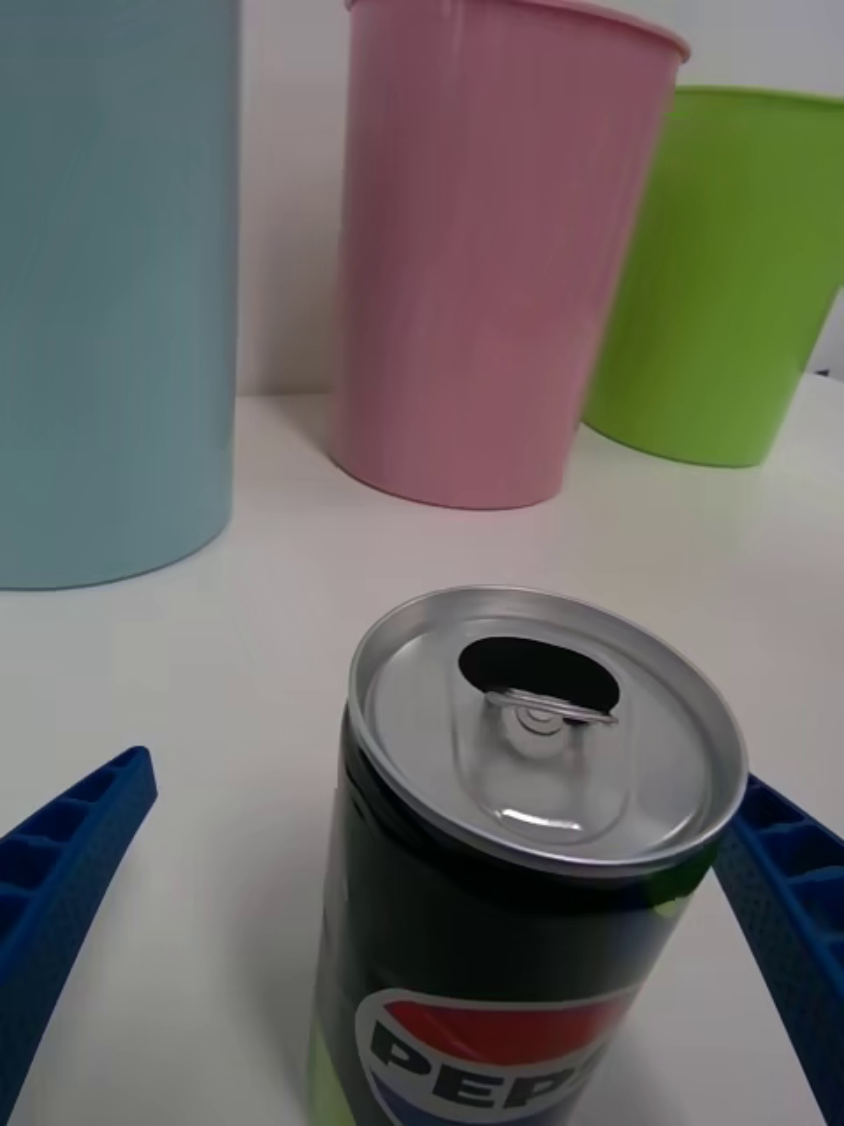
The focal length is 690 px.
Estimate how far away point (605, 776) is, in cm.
8.5
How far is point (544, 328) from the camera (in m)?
0.339
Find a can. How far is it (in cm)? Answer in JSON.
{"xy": [510, 831], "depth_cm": 7.6}
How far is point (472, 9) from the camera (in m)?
0.269
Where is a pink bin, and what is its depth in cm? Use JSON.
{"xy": [491, 204], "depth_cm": 30.4}
